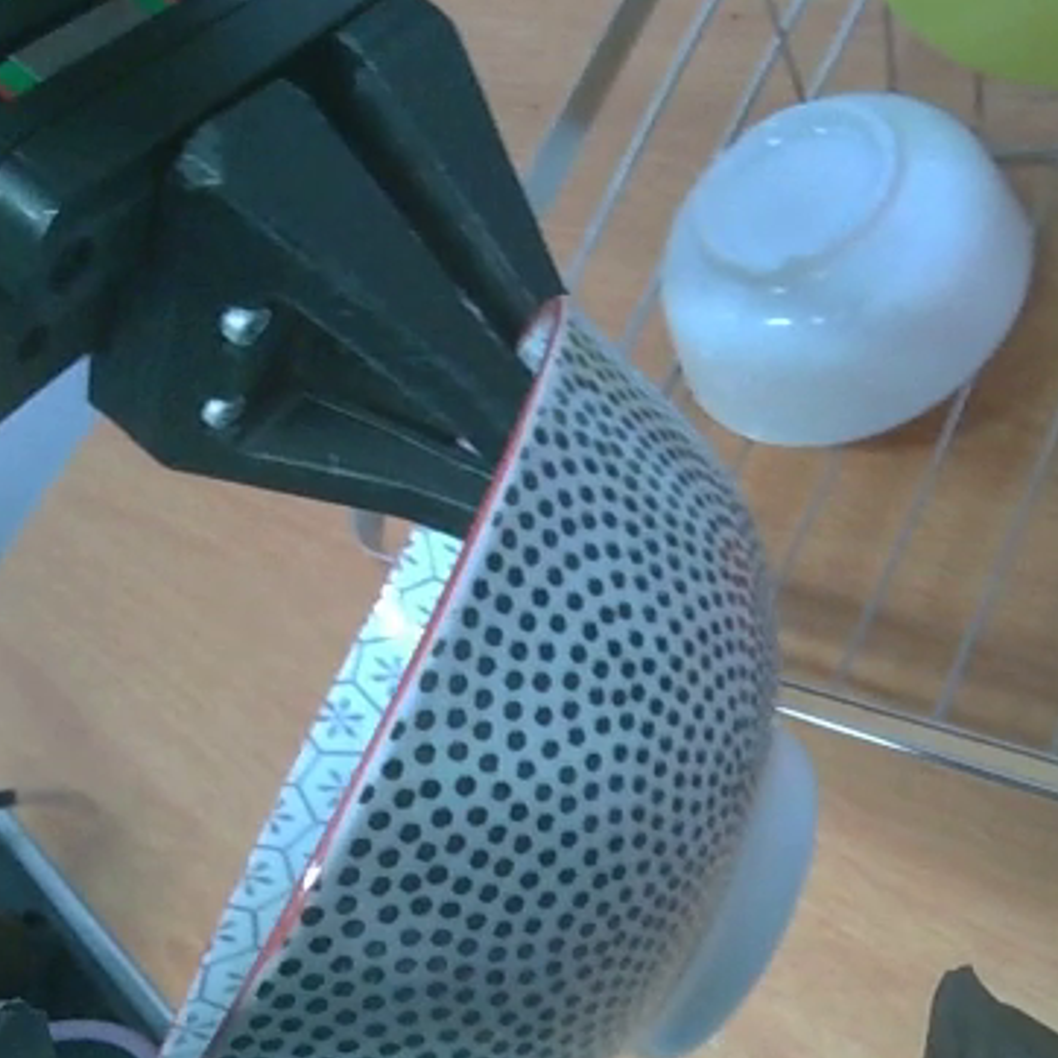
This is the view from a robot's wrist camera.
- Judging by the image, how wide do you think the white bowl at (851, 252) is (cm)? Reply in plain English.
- To fit around the white bowl at (851, 252), the fingers should spread 10.0 centimeters.
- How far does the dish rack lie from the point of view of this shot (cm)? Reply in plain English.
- In camera coordinates, the dish rack has a depth of 32.3 centimeters.
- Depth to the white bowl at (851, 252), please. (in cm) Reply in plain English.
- The camera is separated from the white bowl at (851, 252) by 31.0 centimeters.
